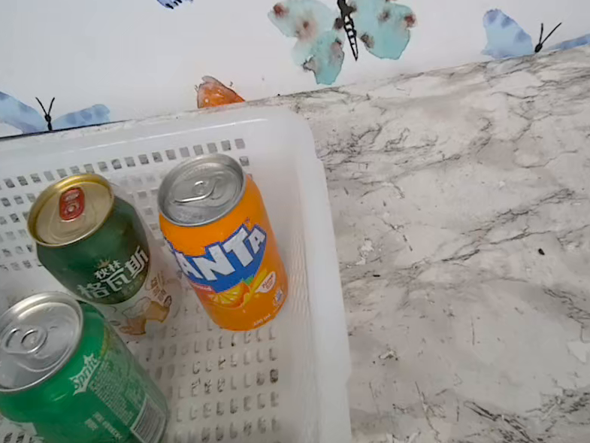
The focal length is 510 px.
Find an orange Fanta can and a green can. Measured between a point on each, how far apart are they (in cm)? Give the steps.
Orange Fanta can: pixel (214, 223), depth ~ 28.3 cm
Green can: pixel (64, 380), depth ~ 24.3 cm
Offset in the image plane ~ 9.7 cm
Depth offset = 28.3 - 24.3 = 4.0 cm
Straight-line distance = sqrt(offset in the image plane**2 + depth offset**2) = sqrt(9.7**2 + 4.0**2) = 10.5 cm
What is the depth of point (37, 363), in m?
0.246
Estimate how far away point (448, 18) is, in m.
0.502
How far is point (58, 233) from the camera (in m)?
0.296
